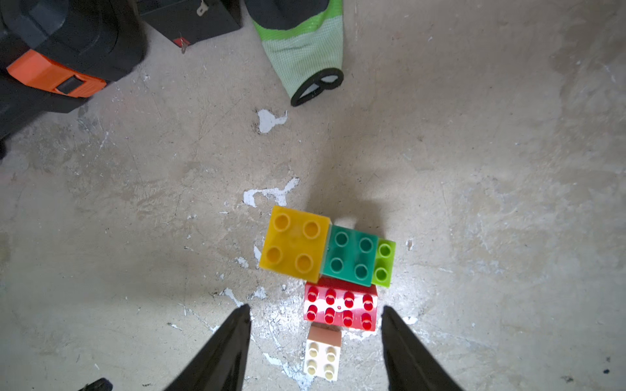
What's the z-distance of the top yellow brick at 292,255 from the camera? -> 11.5 cm.
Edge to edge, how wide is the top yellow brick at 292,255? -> 3.2 cm.
